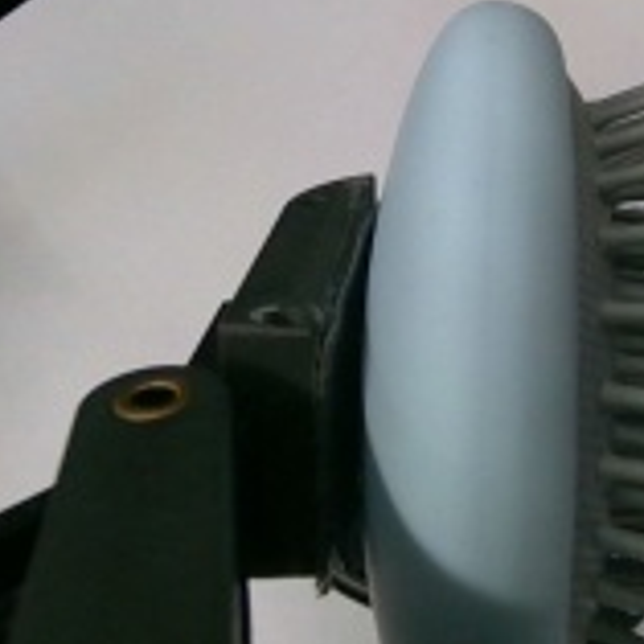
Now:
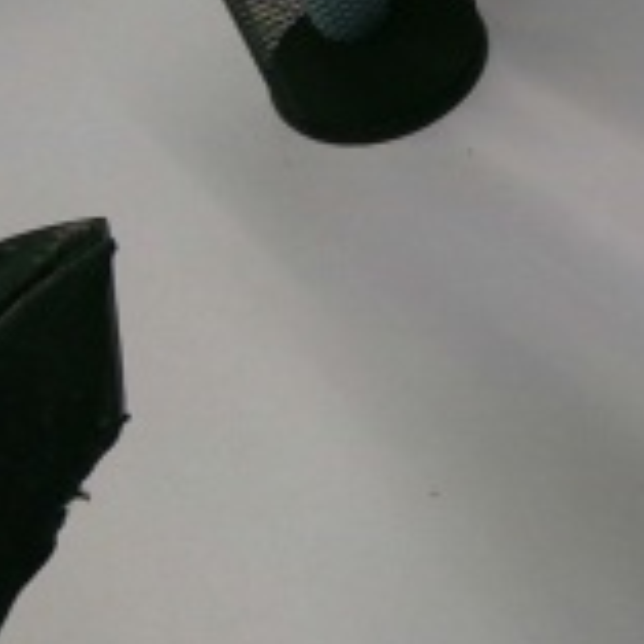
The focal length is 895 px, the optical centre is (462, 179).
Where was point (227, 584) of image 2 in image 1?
out of view
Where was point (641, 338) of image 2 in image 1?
out of view
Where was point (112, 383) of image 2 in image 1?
on the gripper
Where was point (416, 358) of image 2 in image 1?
out of view
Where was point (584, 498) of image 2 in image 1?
out of view
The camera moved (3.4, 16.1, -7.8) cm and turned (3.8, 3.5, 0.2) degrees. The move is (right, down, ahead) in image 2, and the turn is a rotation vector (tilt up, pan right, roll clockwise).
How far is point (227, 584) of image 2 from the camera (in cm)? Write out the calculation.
Match in image 1: out of view, so can't triangulate
Estimated depth: about 22.4 cm
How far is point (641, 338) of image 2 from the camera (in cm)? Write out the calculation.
Match in image 1: out of view, so can't triangulate
Estimated depth: about 24.2 cm
